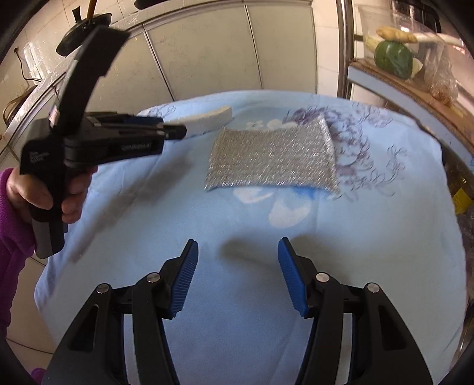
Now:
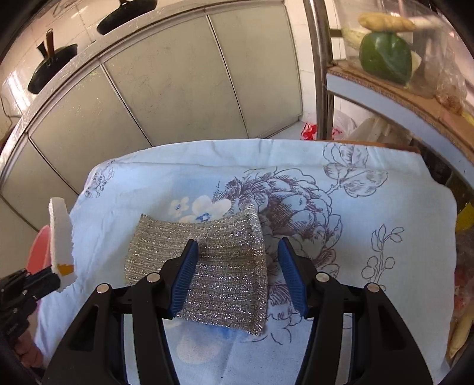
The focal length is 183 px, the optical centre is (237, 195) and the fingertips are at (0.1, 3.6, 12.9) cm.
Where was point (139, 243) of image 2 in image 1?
[224, 144]
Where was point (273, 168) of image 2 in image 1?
[325, 106]
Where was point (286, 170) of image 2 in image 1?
[333, 107]
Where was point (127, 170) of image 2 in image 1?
[193, 105]
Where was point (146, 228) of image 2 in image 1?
[229, 135]
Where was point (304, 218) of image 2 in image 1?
[346, 135]
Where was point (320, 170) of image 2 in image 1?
[353, 111]
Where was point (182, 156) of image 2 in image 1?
[251, 96]
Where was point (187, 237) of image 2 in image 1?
[269, 139]
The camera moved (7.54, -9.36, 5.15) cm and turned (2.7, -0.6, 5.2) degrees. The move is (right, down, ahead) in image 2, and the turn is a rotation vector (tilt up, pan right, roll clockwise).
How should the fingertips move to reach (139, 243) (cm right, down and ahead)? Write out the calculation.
Match in image 1: (224, 144)
Lens distortion: too large to triangulate
Estimated depth ≈ 15.1 cm
Right of the camera ≈ -9.3 cm
Down from the camera ≈ 4.5 cm
Offset = (right, down, depth) - fingertips = (-9.3, 4.5, 15.1) - (0.1, 3.6, 12.9) = (-9.4, 0.9, 2.2) cm
If I closed now, would that point be between the fingertips? no
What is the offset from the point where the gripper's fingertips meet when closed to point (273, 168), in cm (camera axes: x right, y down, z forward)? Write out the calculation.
Match in image 1: (325, 106)
Lens distortion: too large to triangulate
Estimated depth ≈ 15.1 cm
Right of the camera = (x - centre x) * depth / focal length = (273 - 237) * 15.1 / 183 = 3.0 cm
Down from the camera = (y - centre y) * depth / focal length = (168 - 195) * 15.1 / 183 = -2.2 cm
Offset = (right, down, depth) - fingertips = (3.0, -2.2, 15.1) - (0.1, 3.6, 12.9) = (2.9, -5.8, 2.2) cm
If I closed now, would that point be between the fingertips? no
